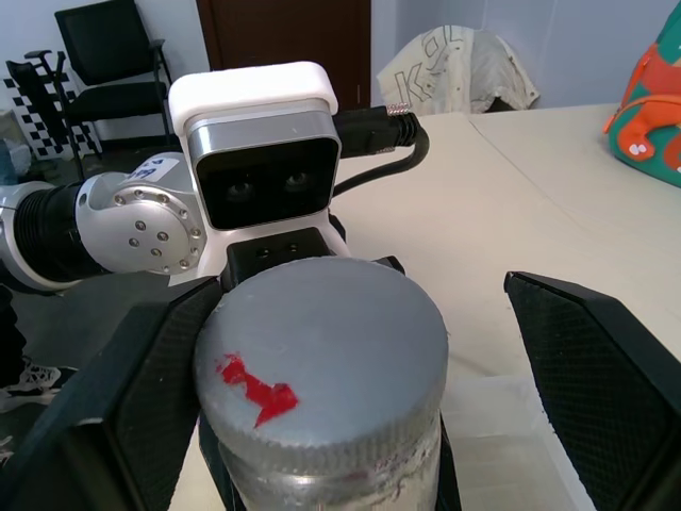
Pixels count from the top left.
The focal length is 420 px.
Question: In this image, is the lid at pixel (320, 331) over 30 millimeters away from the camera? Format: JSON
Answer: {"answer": true}

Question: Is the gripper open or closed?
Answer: It is open.

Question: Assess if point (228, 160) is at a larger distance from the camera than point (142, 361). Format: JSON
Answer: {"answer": true}

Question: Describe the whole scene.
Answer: A jar with a grey lid marked with a red patch is close to the camera, between two black gripper fingers. Behind it are a white and silver robot arm with a camera and a pale table with a colourful bag at its edge. A black office chair and a dark brown door are in the background.

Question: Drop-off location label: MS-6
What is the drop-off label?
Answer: The drop-off label is MS-6.

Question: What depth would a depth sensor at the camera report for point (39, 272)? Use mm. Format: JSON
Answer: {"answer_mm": 250}

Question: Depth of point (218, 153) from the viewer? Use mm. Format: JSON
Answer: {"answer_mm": 112}

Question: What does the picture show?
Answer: A robot gripper's view of a grey-lidded jar at a pale table, with another robot arm and its camera behind it.

